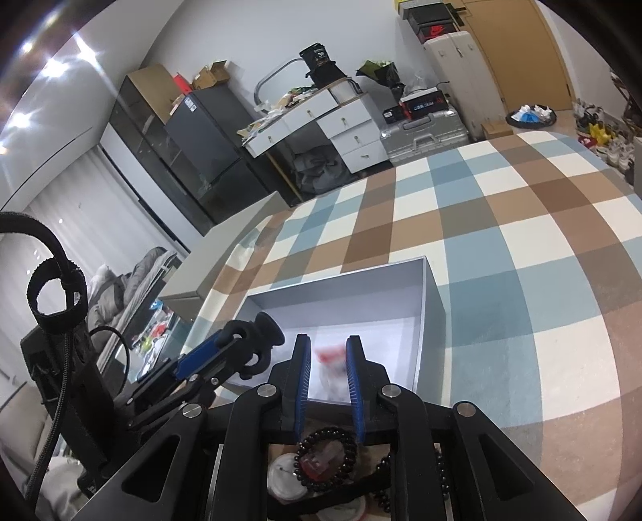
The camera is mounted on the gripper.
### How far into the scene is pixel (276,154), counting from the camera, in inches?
around 74.0 in

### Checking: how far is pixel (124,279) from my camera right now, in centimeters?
around 167.1 cm

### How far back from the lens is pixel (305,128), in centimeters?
around 184.4 cm

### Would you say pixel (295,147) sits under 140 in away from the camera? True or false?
true

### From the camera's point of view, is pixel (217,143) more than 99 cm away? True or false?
true

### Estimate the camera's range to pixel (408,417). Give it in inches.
around 2.5 in

